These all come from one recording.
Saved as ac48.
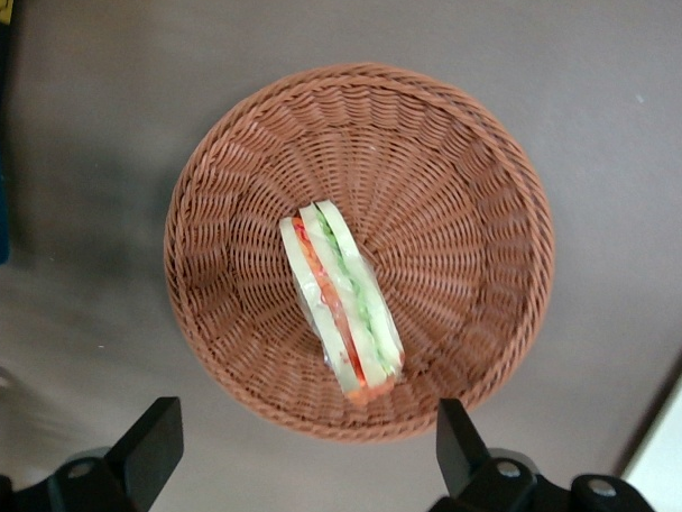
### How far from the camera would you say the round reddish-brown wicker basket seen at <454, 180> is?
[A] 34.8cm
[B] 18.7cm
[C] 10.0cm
[A] 34.8cm

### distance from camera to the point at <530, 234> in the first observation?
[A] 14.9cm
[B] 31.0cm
[B] 31.0cm

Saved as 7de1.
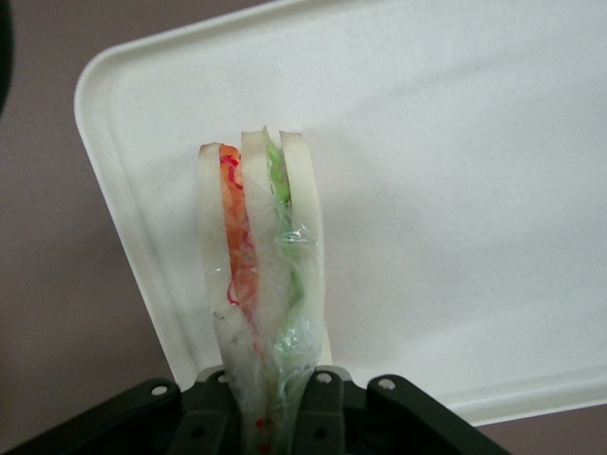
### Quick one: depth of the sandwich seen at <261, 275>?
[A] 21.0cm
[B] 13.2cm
[B] 13.2cm

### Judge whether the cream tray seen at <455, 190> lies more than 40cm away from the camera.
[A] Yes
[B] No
[B] No

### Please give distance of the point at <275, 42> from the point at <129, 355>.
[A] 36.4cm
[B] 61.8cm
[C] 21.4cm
[C] 21.4cm

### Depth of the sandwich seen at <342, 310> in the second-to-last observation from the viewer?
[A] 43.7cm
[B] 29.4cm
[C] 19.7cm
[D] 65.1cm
[B] 29.4cm

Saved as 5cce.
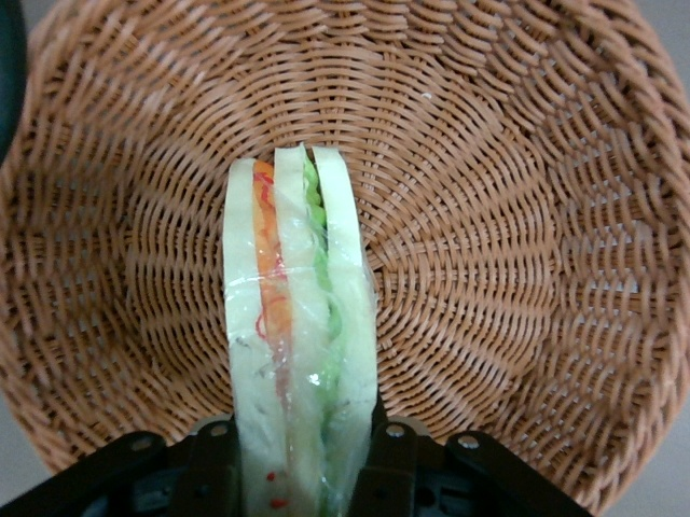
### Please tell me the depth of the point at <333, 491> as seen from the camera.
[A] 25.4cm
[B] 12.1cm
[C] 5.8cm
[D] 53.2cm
[B] 12.1cm

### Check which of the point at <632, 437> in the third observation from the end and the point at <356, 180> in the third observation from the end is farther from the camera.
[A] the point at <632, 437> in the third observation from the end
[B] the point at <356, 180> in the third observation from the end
[A] the point at <632, 437> in the third observation from the end

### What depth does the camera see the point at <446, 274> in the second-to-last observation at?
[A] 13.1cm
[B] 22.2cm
[B] 22.2cm

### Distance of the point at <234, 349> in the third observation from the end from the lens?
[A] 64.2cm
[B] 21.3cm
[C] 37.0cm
[C] 37.0cm

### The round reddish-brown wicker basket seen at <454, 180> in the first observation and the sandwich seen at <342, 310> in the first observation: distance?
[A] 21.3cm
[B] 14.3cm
[B] 14.3cm

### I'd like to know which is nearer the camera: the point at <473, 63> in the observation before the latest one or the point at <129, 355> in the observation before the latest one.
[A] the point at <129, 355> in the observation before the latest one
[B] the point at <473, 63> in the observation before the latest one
[B] the point at <473, 63> in the observation before the latest one

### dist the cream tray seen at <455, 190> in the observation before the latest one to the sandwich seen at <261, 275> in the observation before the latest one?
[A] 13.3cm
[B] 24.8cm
[A] 13.3cm

